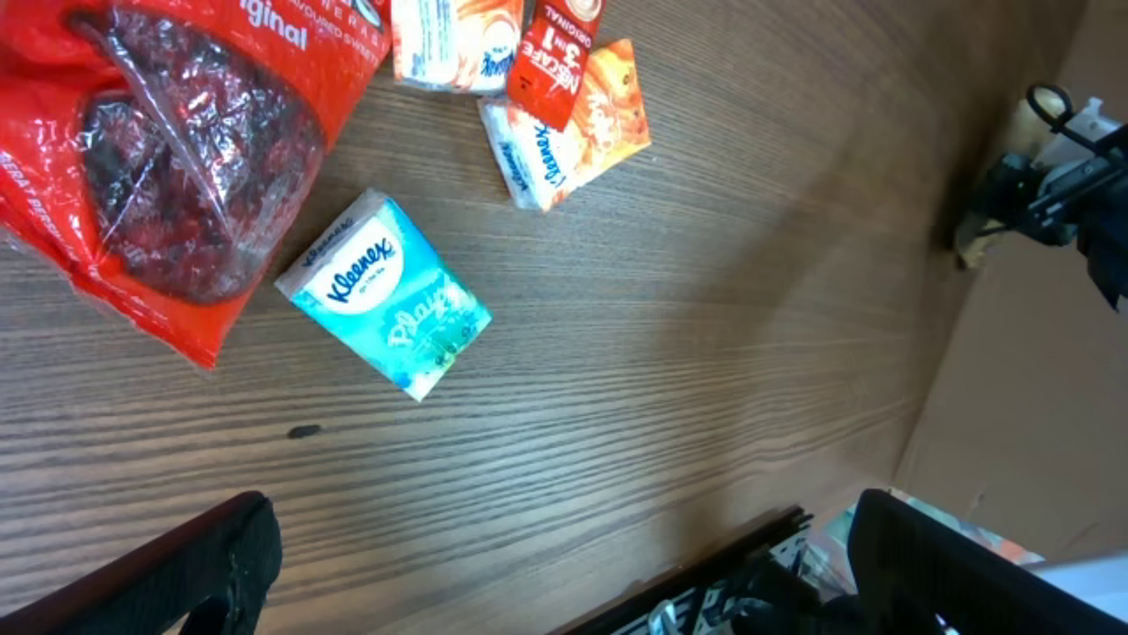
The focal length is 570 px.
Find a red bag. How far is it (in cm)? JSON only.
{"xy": [178, 99], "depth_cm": 13.7}
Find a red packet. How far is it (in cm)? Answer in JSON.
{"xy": [547, 78], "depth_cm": 22.6}
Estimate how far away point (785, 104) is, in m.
0.395
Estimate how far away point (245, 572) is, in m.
0.087
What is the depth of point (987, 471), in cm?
86.4
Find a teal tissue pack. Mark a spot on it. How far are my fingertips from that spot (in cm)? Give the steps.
Where the fingertips would meet: at (559, 522), depth ≈ 9.5 cm
Teal tissue pack: at (371, 283), depth ≈ 20.9 cm
Ahead = object depth − fingertip depth = 20.9 − 9.5 = 11.4 cm
Right of the fingertips ≈ -7.0 cm
Down from the fingertips ≈ -4.7 cm
Distance = √(ahead² + right² + down²) = √(11.4² + (-7.0)² + (-4.7)²) = 14.2 cm
